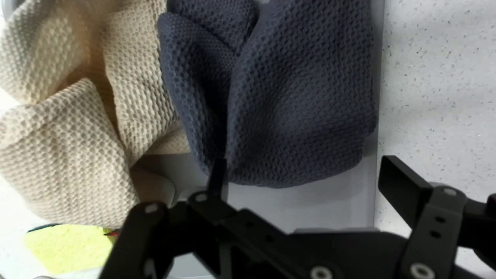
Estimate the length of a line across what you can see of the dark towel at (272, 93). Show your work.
True size ≈ 15.3 cm
Opposite edges: (169, 93), (372, 93)
Size in pixels = 372 - 169 = 203 px
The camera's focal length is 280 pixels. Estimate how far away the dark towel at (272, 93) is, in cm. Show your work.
Depth = focal length × true size / size in pixels = 280 × 15.3 / 203 = 21.1 cm
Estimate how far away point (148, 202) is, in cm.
10.9
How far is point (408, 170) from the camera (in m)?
0.14
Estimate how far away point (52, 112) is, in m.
0.19
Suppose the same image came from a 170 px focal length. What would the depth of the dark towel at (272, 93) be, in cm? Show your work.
Depth = focal length × true size / size in pixels = 170 × 15.3 / 203 = 12.8 cm
